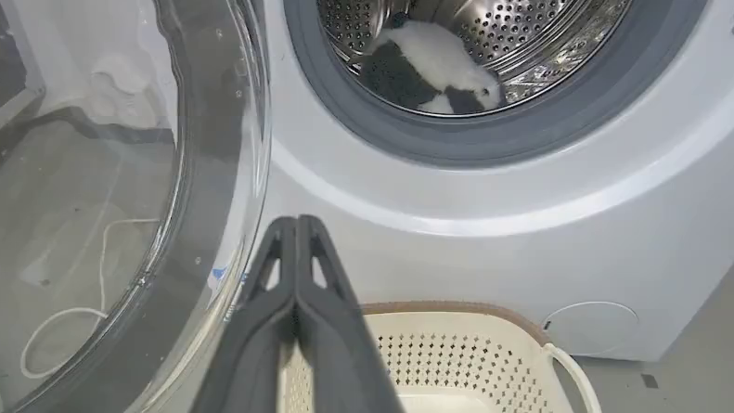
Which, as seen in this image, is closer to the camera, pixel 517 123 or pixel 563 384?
pixel 517 123

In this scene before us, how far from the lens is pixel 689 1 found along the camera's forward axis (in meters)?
0.405

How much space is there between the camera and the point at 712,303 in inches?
30.76

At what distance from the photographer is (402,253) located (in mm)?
557

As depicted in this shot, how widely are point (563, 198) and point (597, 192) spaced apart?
0.107 ft

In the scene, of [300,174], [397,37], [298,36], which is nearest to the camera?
[298,36]

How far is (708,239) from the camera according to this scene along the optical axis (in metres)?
0.528

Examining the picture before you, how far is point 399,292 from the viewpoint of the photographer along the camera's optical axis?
59.6 centimetres

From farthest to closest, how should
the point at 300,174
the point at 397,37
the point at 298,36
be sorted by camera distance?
1. the point at 397,37
2. the point at 300,174
3. the point at 298,36

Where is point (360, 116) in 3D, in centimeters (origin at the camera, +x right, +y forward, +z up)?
(-0.7, 47.6, 9.4)

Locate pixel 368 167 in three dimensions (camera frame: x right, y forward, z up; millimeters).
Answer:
(2, 511, 44)

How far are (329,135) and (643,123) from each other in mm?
307

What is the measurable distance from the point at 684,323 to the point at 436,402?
33.1 centimetres

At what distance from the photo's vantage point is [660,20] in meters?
0.418

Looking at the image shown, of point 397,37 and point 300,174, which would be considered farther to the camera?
point 397,37

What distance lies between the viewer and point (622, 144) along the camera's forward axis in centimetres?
48.4

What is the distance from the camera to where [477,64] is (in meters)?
0.698

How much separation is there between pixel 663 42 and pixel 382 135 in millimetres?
257

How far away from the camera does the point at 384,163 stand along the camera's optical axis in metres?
0.508

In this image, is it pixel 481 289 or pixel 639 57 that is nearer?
pixel 639 57

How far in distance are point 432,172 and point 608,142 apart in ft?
0.566

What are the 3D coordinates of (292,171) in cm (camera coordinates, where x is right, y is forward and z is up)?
(-8.3, 50.5, 4.0)

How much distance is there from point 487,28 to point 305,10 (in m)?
0.411
